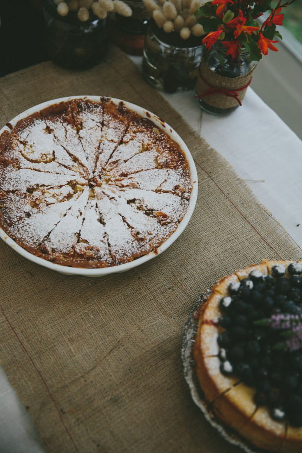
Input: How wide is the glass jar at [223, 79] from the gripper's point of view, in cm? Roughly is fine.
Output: 8cm
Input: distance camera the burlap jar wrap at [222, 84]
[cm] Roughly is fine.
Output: 86cm
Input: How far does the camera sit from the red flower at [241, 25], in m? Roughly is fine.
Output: 0.74m
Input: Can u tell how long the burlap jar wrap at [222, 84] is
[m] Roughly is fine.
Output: 0.09m
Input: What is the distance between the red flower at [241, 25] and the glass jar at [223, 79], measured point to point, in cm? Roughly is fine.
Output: 12cm
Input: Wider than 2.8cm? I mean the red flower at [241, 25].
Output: yep
